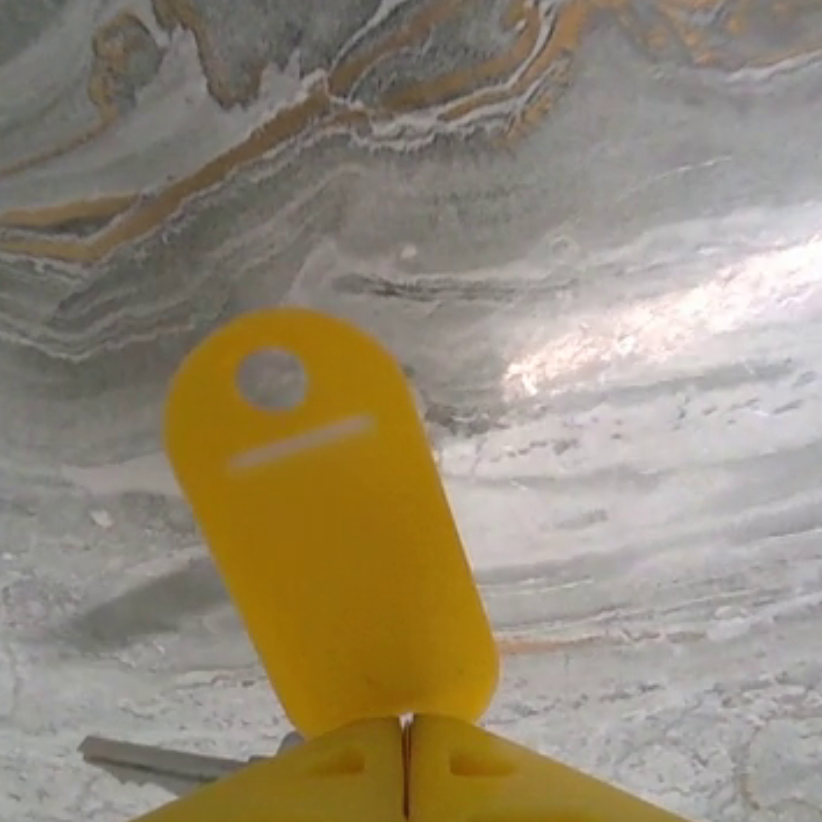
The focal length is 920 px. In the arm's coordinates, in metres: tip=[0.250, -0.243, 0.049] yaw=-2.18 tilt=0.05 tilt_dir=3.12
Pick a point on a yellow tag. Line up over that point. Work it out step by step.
Yellow tag: pixel (319, 498)
Going straight down, the gripper lands at: (399, 700)
Error right in the picture: about -0.008 m
Error up in the picture: about 0.024 m
Picture right, in the arm's axes = (cos(yaw), sin(yaw)) = (cos(-2.18), sin(-2.18)) = (-0.572, -0.820)
Picture up, in the arm's axes = (-sin(yaw), cos(yaw)) = (0.820, -0.572)
Move = error right * picture right + error up * picture up = -0.008 * (-0.572, -0.820) + 0.024 * (0.820, -0.572) = (0.024, -0.007) m
New position = tip + move = (0.250, -0.243) + (0.024, -0.007) = (0.274, -0.250) m
Distance to move = sqrt(0.024^2 + (-0.007)^2) = 0.025 m
Lined up to begin with (within 0.02 m)? 0.025 >= 0.02, so no
